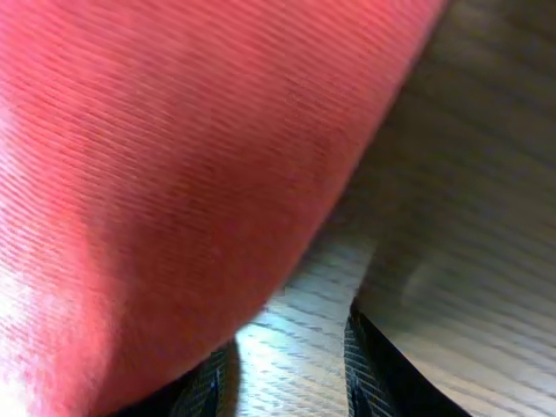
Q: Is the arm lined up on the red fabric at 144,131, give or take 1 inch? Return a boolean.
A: False
